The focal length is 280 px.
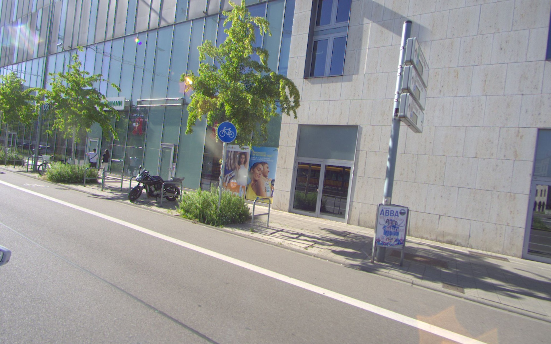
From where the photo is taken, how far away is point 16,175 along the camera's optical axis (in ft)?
47.7

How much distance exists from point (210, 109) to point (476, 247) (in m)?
9.02

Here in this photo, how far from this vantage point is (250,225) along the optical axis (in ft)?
28.3

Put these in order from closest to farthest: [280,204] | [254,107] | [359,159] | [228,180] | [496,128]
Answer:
[254,107]
[496,128]
[359,159]
[280,204]
[228,180]

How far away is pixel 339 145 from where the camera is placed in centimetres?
1088

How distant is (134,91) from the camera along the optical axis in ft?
59.5

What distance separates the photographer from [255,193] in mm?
12976

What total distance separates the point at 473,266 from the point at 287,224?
5026 mm

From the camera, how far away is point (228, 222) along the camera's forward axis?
27.7 feet

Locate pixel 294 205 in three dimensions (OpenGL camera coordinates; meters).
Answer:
(0.72, -1.04, -11.85)

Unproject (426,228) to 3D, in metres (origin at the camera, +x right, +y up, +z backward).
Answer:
(4.87, -1.52, -9.19)

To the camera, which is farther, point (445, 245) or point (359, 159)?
point (359, 159)

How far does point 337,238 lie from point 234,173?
699cm

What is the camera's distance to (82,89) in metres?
13.7

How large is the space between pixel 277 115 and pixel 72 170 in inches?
415

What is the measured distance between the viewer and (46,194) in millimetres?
9759

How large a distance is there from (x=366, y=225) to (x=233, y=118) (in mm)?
5942

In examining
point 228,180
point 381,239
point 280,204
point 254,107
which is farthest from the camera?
point 228,180

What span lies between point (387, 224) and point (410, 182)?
403 centimetres

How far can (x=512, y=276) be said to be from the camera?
621 cm

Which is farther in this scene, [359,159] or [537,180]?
[359,159]

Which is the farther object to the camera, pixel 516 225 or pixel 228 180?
pixel 228 180

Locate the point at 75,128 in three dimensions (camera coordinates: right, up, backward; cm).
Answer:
(-1028, 252, -1448)
